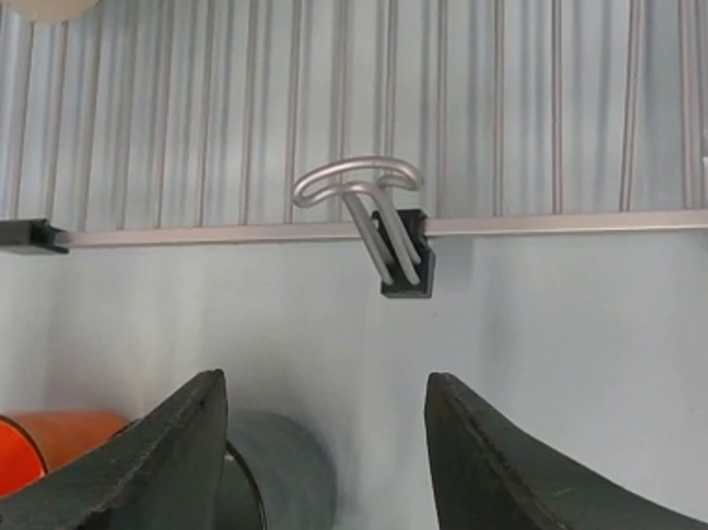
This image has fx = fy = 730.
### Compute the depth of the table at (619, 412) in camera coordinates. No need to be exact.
It's about 31 centimeters away.

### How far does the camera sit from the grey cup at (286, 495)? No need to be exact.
Maybe 29 centimeters.

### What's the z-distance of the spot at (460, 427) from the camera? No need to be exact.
The spot at (460, 427) sits about 11 centimeters away.

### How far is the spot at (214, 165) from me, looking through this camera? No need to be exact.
Approximately 40 centimeters.

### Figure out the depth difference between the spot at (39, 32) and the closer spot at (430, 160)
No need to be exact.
Depth difference is 10 centimeters.

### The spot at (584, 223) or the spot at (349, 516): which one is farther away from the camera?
I'd go with the spot at (349, 516).

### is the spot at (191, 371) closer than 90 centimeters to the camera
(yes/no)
Yes

